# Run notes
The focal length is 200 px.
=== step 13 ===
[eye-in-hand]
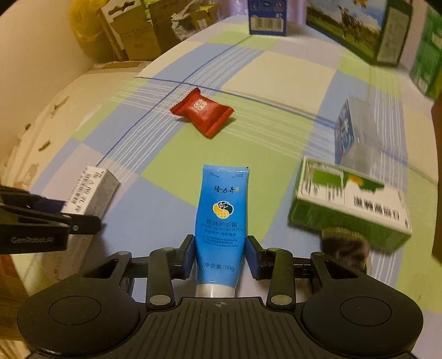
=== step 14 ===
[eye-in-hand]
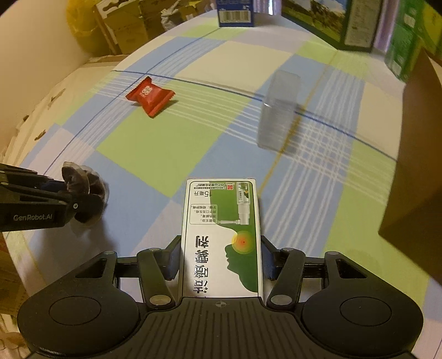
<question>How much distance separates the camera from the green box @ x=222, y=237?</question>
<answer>Roughly 12.4 cm.</answer>
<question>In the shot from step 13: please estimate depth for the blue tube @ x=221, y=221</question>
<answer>Roughly 14.5 cm.</answer>
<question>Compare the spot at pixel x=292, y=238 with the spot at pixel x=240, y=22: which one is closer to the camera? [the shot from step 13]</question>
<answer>The spot at pixel x=292, y=238.</answer>
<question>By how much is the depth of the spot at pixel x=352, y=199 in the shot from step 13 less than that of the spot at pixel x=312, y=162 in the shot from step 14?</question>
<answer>6.3 cm.</answer>
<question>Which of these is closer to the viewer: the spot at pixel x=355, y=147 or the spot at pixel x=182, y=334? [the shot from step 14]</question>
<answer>The spot at pixel x=182, y=334.</answer>
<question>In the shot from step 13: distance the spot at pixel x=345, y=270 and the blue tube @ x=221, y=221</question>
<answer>Roughly 9.2 cm.</answer>
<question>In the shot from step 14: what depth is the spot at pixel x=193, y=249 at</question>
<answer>Roughly 12.0 cm.</answer>
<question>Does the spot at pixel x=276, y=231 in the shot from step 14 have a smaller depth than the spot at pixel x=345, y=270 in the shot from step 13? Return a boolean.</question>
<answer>False</answer>
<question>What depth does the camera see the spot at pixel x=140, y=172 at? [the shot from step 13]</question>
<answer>Roughly 21.7 cm.</answer>
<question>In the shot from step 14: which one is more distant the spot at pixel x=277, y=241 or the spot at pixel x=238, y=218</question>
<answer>The spot at pixel x=277, y=241.</answer>
